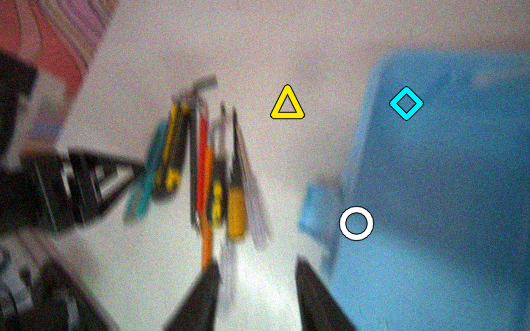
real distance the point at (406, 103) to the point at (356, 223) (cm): 13
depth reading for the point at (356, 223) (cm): 19
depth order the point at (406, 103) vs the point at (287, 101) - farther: point at (287, 101)
